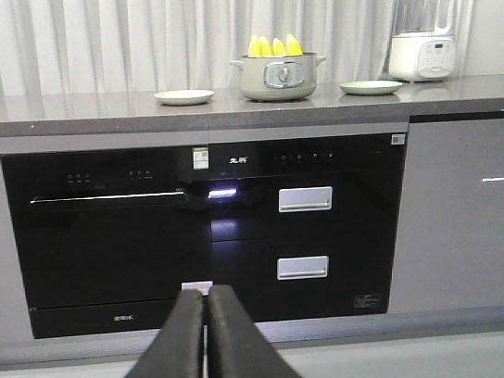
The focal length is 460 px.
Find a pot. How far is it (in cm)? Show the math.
Position in the image: (274, 78)
Edge pixels: (278, 56), (280, 100)
Size in pixels = sqrt((280 - 278)**2 + (100 - 56)**2) = 44 px
True size ~ 12.8 cm
Depth = focal length * true size / size in pixels = 460 * 12.8 / 44 = 133.8 cm
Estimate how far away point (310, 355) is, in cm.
154.9
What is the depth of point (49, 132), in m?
1.274
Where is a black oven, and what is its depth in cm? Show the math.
Position in the image: (286, 221)
Edge pixels: (17, 246), (396, 225)
Size in pixels = sqrt((396 - 17)**2 + (246 - 225)**2) = 380 px
True size ~ 116.9 cm
Depth = focal length * true size / size in pixels = 460 * 116.9 / 380 = 141.5 cm
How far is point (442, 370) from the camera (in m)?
1.459
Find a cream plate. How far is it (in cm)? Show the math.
Position in the image: (180, 96)
Edge pixels: (155, 97), (211, 97)
Size in pixels = 211 - 155 = 56 px
True size ~ 17.9 cm
Depth = focal length * true size / size in pixels = 460 * 17.9 / 56 = 147.0 cm
